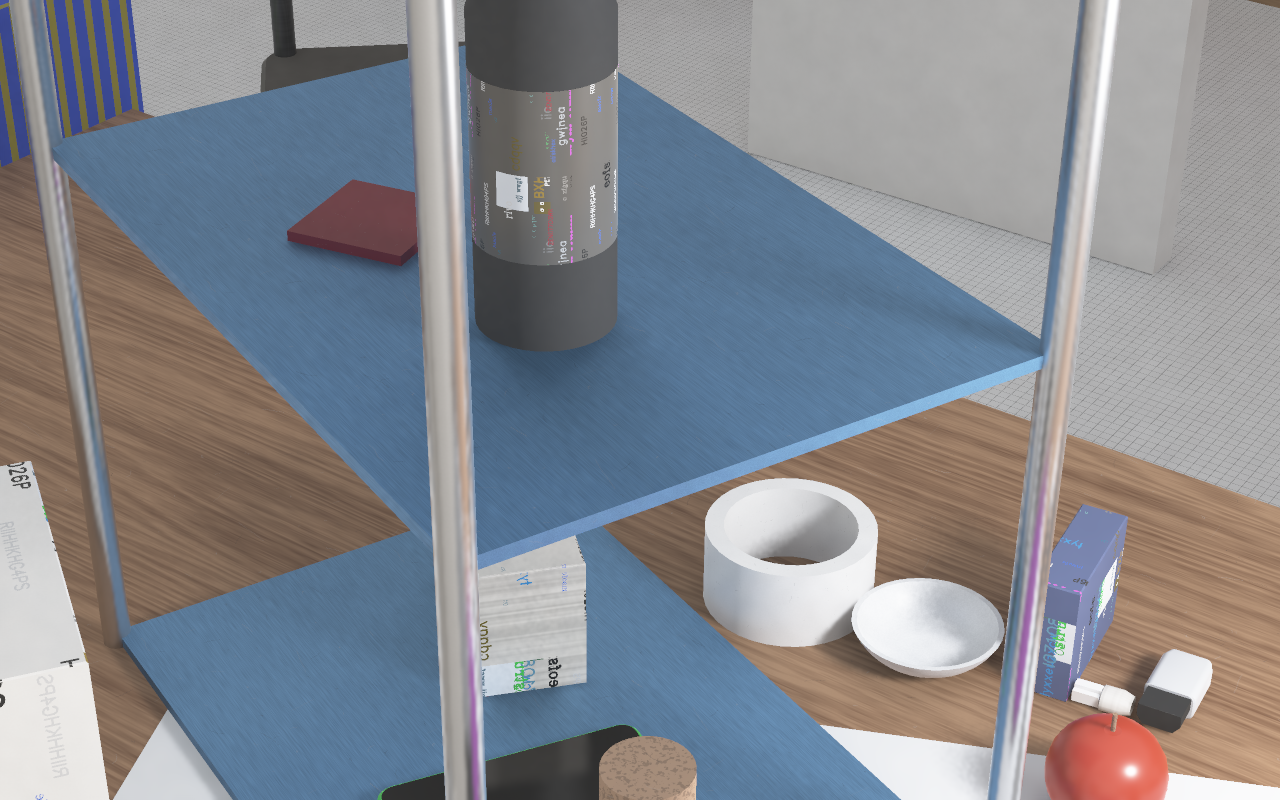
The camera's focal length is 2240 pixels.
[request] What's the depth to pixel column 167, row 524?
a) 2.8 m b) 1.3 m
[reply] b
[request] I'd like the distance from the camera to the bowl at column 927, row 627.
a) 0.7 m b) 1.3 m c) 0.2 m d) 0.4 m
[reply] b
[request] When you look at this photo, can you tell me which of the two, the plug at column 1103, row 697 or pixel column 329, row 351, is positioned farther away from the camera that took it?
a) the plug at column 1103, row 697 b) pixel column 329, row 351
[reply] a
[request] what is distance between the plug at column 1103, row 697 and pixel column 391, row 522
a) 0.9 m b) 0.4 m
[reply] b
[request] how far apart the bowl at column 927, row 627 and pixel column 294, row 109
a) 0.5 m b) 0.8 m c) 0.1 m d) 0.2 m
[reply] a
